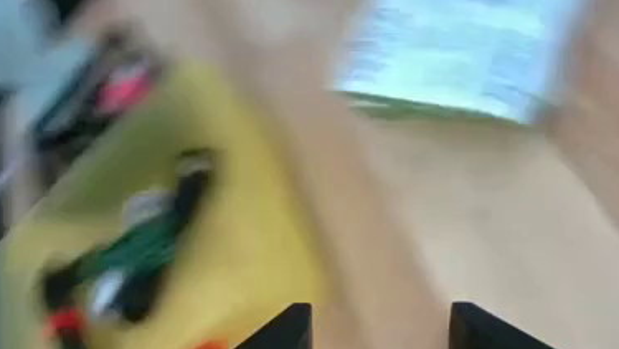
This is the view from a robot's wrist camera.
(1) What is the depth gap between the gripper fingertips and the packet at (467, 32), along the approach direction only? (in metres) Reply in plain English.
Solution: The packet at (467, 32) lies ahead of the gripper tips, along the gripper axis, by 0.201 metres.
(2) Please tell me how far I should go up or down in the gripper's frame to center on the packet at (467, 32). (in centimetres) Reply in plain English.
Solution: The TCP, moving up or down in the gripper frame to center on the packet at (467, 32), needs to go 6.0 centimetres up.
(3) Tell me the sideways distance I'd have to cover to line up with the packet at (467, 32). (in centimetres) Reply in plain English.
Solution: Compared with the fingertips, the packet at (467, 32) sits off to the side by 5.7 centimetres right.
